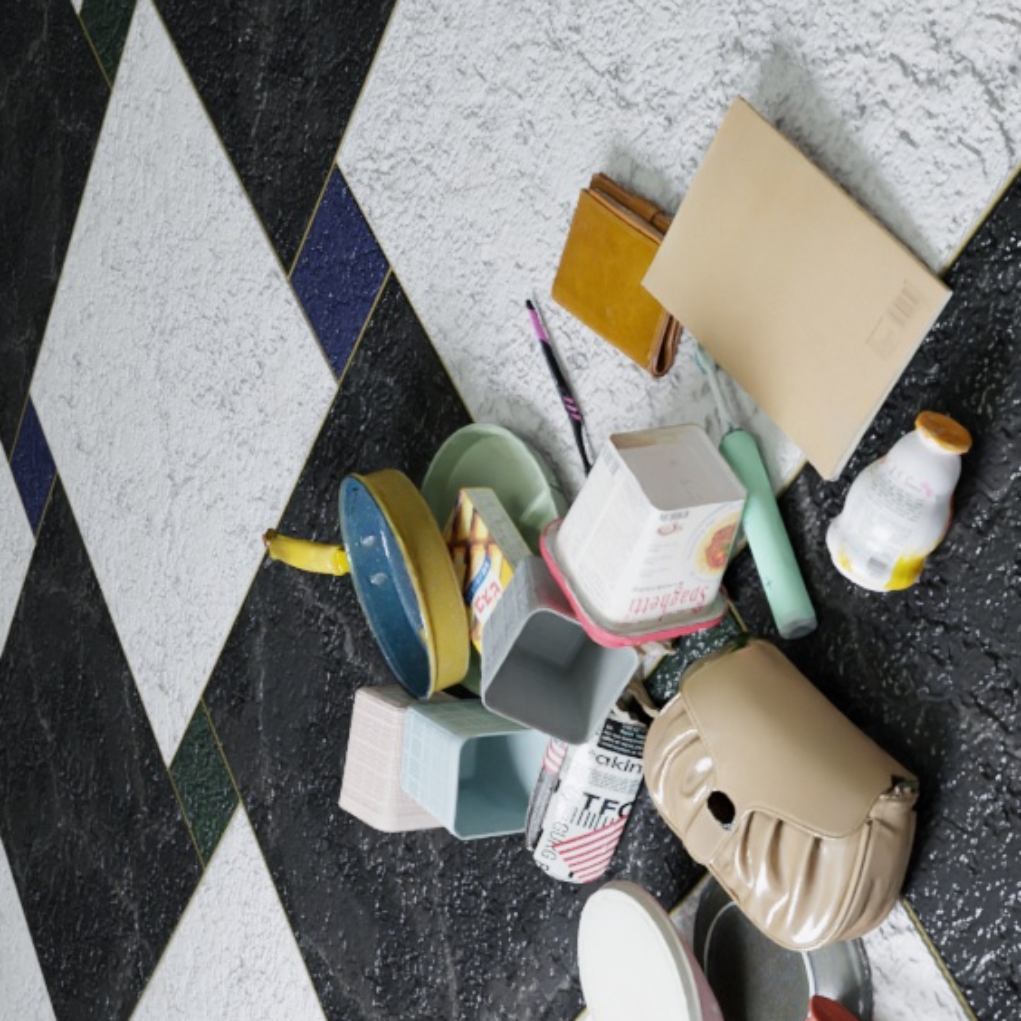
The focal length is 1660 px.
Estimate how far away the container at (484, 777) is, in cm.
138.6
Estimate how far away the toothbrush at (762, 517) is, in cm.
112.8
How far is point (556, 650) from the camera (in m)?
1.171
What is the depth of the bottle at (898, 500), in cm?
99.2
